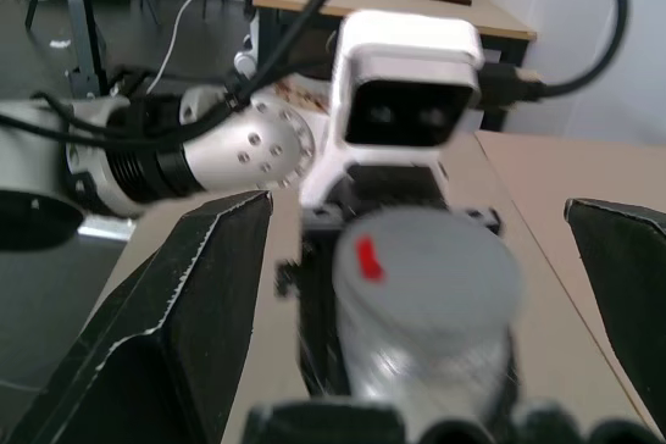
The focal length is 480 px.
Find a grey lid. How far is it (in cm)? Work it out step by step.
Location: (440, 289)
Edges: (334, 270), (519, 270)
Span in pixels = 519 − 334 = 185 px
Physical span ≈ 4.6 cm
Depth = focal length × physical span ÷ span in pixels = 480 × 4.6 ÷ 185 = 11.9 cm
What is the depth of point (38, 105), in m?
0.25
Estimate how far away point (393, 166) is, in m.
0.19
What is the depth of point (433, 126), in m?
0.17
